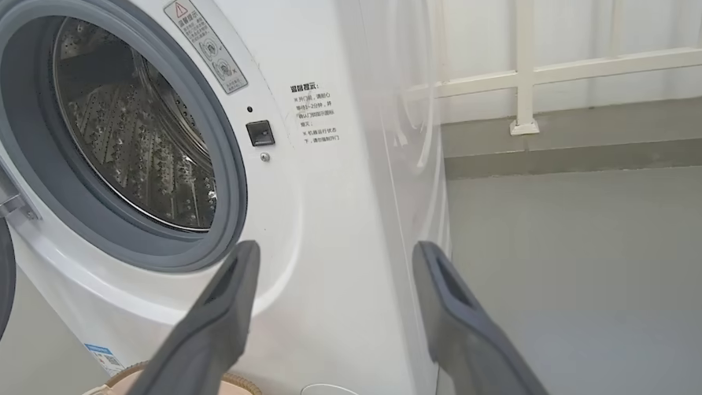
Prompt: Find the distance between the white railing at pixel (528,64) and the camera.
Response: 97 cm

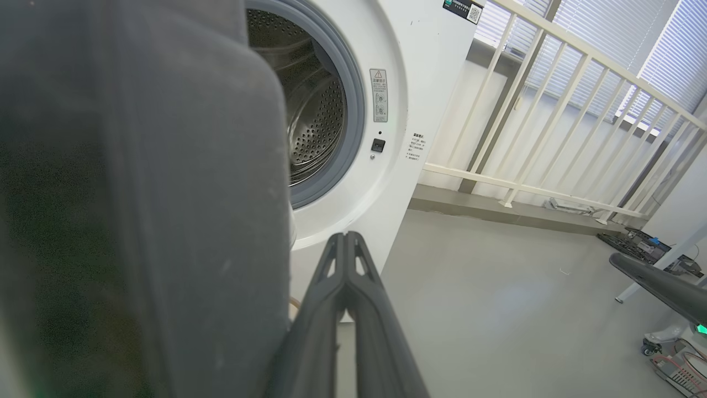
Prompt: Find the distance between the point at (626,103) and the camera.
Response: 138 cm

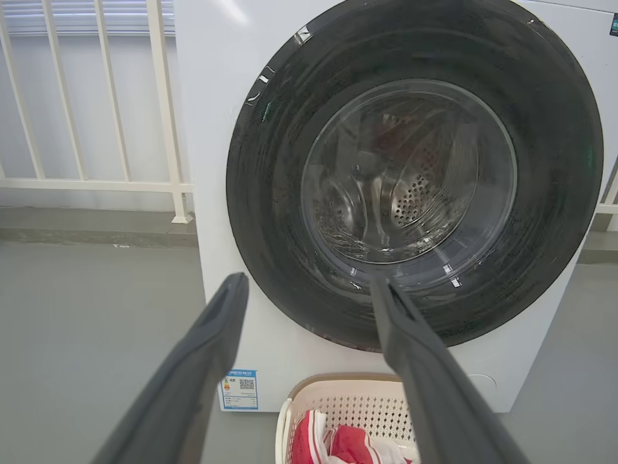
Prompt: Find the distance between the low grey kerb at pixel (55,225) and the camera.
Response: 123 cm

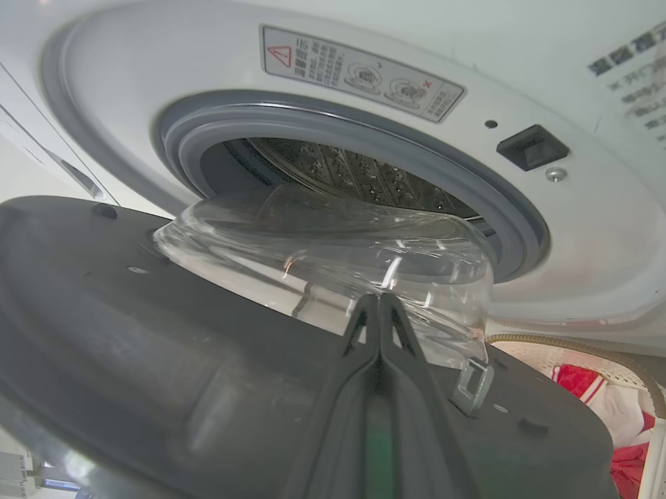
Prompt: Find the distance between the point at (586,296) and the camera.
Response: 26 cm

